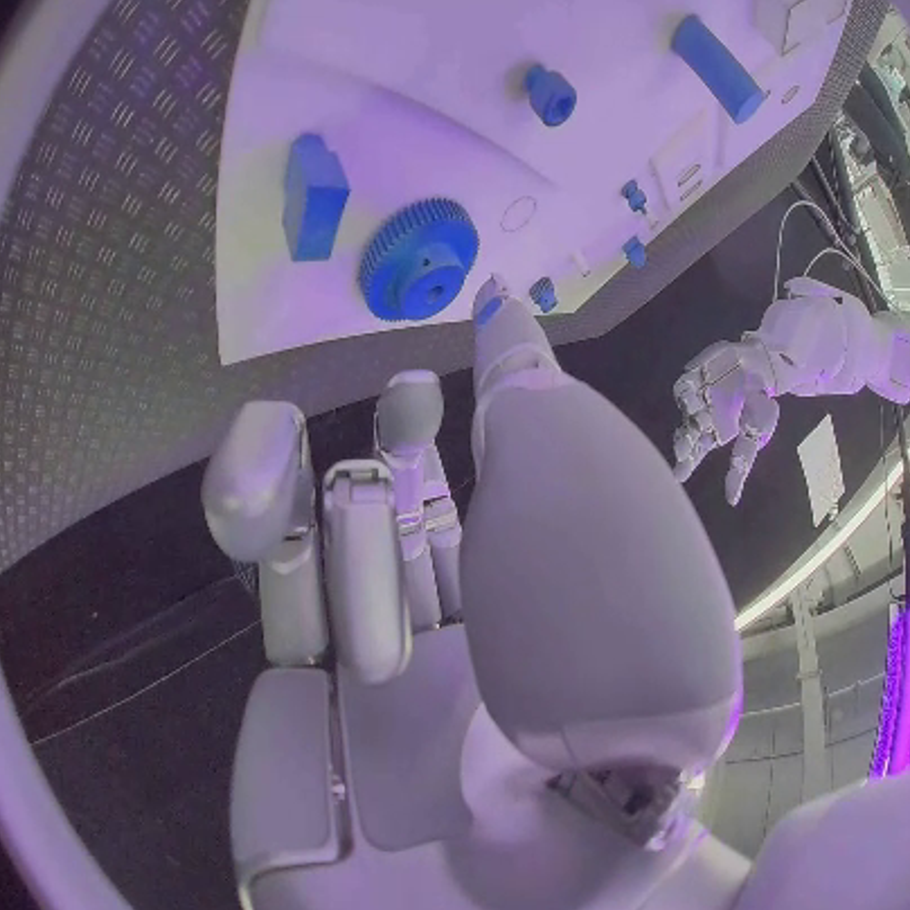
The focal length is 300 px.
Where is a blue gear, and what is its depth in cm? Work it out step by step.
Location: (420, 260)
Edges: (372, 308), (466, 214)
Size in the image = √((466 − 372)² + (308 − 214)²) = 133 px
Real size ≈ 5.5 cm
Depth = focal length × real size ÷ size in the image = 300 × 5.5 ÷ 133 = 12.4 cm
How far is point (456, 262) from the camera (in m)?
0.129
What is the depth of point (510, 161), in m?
0.115
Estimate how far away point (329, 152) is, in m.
0.062
